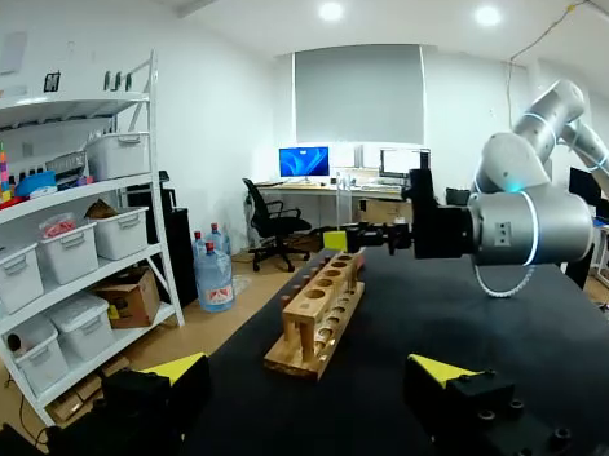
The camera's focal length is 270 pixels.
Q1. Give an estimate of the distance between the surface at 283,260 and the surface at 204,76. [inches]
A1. around 78 inches

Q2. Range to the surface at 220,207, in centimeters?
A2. around 261 centimeters

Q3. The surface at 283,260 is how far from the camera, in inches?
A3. around 109 inches

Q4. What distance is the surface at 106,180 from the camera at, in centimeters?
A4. around 111 centimeters

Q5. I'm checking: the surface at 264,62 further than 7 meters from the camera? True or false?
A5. false

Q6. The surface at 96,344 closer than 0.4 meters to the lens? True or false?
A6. false

